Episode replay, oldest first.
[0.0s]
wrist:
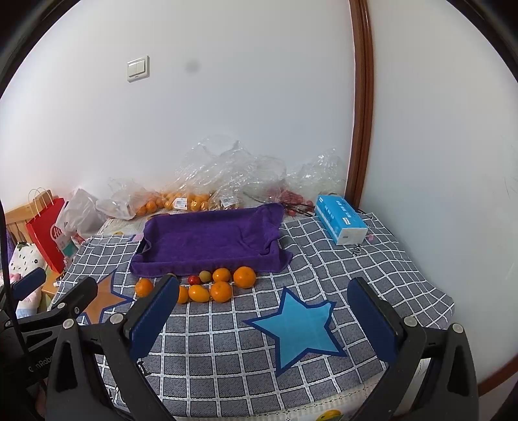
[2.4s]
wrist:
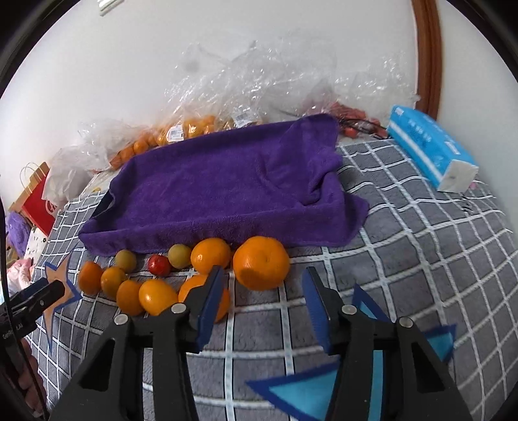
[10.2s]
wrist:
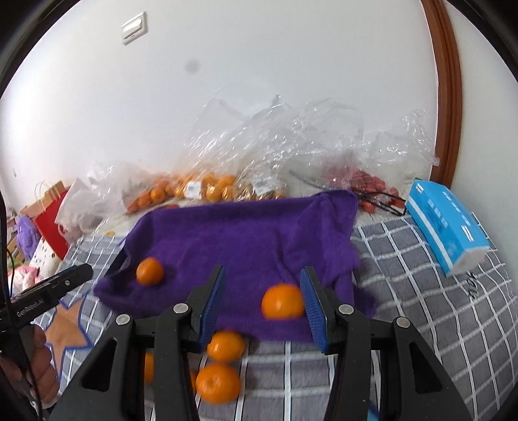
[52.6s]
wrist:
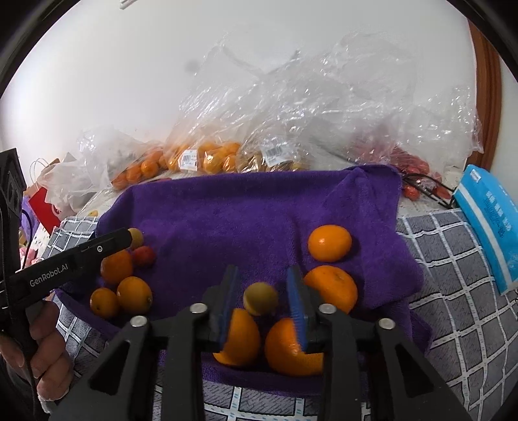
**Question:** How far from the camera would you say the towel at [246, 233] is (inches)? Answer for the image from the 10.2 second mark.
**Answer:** 12.4

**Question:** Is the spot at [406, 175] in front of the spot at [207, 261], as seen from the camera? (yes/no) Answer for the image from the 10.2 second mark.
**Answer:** No

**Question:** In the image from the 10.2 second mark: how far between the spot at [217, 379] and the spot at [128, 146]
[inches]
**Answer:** 24.5

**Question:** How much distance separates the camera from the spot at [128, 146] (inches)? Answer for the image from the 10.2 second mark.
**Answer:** 18.7

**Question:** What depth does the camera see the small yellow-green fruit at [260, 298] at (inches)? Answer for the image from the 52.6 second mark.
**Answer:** 5.0

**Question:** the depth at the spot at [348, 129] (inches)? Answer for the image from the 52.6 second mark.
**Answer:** 8.4

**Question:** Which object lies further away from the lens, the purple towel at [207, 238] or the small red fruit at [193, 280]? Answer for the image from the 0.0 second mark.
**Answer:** purple towel

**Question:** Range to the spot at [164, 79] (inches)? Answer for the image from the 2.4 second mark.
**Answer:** 14.4

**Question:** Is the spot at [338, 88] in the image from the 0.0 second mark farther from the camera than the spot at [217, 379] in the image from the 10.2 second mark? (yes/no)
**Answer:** Yes

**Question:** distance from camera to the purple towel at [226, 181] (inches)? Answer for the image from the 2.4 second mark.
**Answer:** 10.2

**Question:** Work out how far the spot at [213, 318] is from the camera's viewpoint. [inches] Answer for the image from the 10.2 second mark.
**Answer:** 3.2

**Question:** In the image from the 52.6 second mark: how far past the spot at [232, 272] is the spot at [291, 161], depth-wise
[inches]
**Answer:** 6.6

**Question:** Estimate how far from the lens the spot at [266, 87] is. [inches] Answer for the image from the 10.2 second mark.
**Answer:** 14.6

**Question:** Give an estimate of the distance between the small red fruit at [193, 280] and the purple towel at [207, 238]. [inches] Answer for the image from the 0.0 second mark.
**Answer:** 6.0

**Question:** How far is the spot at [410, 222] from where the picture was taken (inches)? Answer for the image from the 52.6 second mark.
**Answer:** 7.1

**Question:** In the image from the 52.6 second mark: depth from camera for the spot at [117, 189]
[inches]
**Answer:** 13.9

